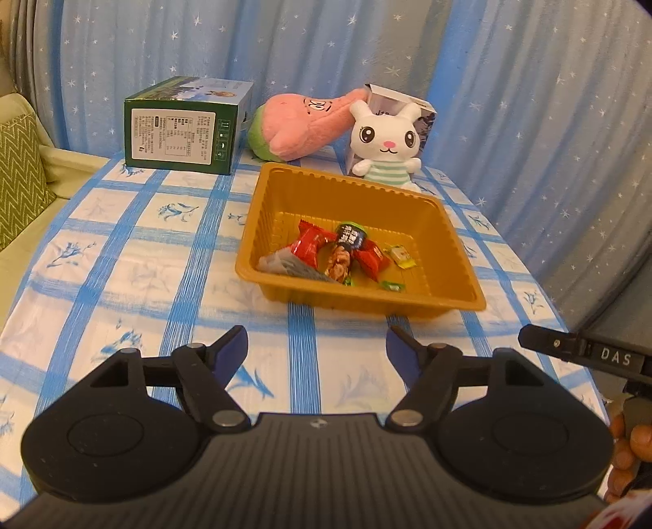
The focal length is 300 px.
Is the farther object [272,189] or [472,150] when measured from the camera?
[472,150]

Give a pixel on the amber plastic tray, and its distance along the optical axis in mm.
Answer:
(444, 240), 397 mm

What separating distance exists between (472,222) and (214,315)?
54.0cm

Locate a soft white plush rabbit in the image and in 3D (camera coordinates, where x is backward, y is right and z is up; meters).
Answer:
(385, 143), at (-0.477, 0.114, 0.192)

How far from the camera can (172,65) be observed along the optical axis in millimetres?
676

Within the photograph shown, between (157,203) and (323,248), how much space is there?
0.251m

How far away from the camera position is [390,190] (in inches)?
16.98

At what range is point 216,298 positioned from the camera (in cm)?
30.9

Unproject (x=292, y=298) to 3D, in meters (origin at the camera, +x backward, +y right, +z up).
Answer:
(-0.319, -0.027, -0.044)

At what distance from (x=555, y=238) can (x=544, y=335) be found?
0.975m

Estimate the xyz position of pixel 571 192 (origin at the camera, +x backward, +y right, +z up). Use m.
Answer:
(-0.745, 0.862, 0.221)

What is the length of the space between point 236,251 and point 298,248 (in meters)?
0.078

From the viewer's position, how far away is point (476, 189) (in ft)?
2.639

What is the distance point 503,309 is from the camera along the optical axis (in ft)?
1.321

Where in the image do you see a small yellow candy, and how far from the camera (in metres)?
(401, 256), 0.413 metres

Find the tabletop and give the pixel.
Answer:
[122,261]

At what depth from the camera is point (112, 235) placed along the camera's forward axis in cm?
33.0

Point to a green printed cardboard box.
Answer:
(183, 130)

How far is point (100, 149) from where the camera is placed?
895 millimetres

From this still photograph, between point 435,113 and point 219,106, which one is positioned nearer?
point 219,106

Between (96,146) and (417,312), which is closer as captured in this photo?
(417,312)

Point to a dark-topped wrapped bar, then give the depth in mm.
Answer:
[346, 248], 376 mm

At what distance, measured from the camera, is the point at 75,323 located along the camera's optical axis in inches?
9.11
